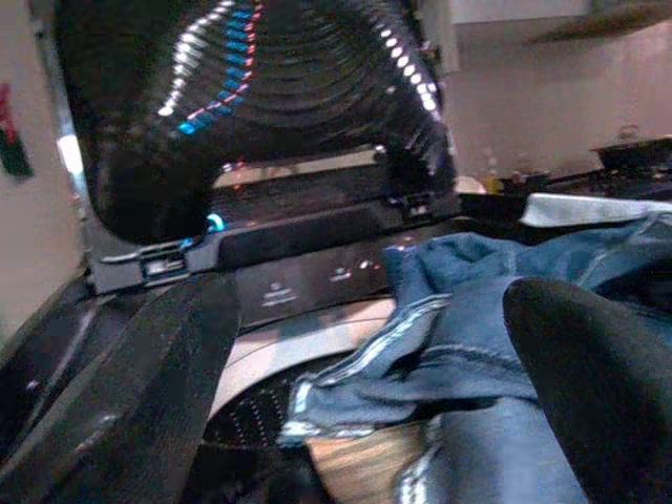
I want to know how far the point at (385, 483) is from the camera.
0.16 m
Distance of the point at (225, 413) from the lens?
0.50 m
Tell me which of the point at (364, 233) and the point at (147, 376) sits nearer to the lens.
the point at (147, 376)
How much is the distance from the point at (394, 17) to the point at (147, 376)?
0.58 m
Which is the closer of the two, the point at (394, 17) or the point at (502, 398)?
the point at (502, 398)
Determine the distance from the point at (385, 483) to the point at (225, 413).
0.39 m
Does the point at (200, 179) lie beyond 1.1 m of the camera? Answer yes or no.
no
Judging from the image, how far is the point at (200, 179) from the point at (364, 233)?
0.23 m
